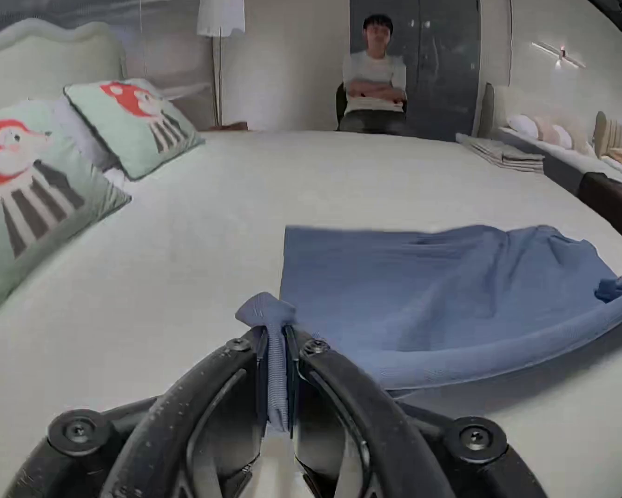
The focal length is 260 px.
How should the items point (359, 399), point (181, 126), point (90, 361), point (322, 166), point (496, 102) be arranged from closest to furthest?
point (359, 399) < point (90, 361) < point (322, 166) < point (181, 126) < point (496, 102)

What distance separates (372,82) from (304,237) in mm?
1473

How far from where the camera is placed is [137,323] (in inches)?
9.77

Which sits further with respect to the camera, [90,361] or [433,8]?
[433,8]

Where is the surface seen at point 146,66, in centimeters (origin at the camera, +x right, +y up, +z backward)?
(-98.5, 109.3, -111.7)

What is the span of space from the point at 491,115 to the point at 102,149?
3.18m

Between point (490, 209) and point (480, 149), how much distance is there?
57.2 centimetres

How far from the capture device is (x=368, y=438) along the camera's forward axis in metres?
0.06

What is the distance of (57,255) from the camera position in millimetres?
313

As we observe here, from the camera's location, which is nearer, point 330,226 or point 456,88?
point 330,226

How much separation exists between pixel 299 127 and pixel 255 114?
1.497ft

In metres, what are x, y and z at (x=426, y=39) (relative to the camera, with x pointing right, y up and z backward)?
(1.210, 1.998, -1.892)

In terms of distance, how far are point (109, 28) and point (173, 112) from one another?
0.73m

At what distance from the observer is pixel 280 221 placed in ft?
1.44

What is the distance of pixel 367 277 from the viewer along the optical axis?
0.32 metres

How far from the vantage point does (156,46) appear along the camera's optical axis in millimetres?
1168

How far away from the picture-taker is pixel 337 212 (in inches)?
18.56

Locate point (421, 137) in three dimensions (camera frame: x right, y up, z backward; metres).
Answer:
(1.205, 1.150, -2.505)

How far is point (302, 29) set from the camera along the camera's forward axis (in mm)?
1864

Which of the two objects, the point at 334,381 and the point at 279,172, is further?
the point at 279,172

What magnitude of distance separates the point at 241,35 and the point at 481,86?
2.57m

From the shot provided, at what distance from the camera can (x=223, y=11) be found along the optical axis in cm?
124.7

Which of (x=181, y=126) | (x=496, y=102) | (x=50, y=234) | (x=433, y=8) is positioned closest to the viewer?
(x=50, y=234)
